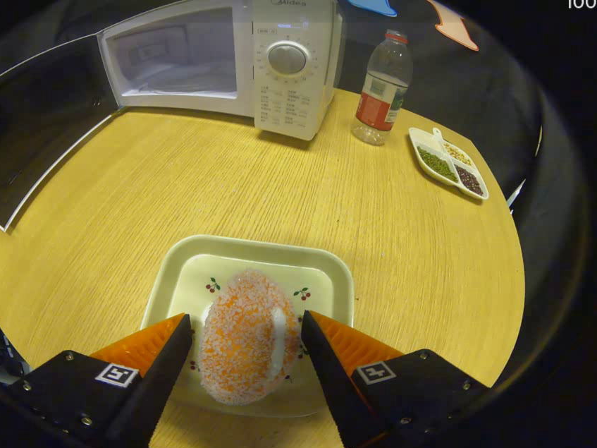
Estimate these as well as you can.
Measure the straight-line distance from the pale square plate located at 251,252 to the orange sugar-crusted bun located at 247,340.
3.2 in.

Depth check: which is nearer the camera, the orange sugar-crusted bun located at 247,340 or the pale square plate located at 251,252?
The orange sugar-crusted bun.

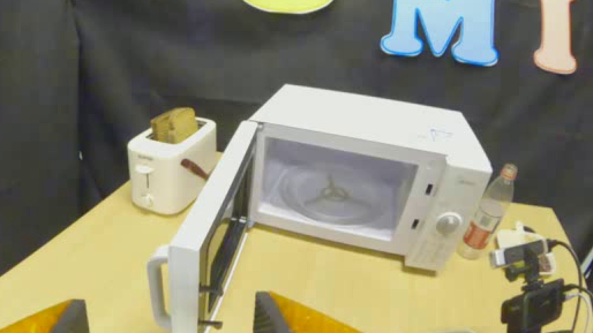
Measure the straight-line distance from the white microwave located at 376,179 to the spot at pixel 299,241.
9.3 in.

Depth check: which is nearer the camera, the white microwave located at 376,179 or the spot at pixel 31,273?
The spot at pixel 31,273.

